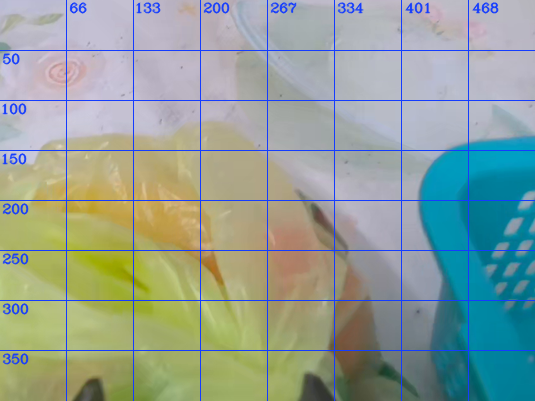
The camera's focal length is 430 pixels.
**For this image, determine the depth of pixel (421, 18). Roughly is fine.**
Approximately 41 centimeters.

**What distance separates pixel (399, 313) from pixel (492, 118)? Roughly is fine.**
They're about 17 centimeters apart.

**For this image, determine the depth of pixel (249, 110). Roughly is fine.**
The depth is 32 centimeters.

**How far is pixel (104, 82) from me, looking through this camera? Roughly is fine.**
Maybe 32 centimeters.

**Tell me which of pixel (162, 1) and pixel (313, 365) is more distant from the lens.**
That's pixel (162, 1).

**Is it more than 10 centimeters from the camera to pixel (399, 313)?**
yep

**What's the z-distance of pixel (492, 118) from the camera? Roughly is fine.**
About 34 centimeters from the camera.

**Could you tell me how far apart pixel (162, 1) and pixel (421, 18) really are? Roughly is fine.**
I'd say 24 centimeters.

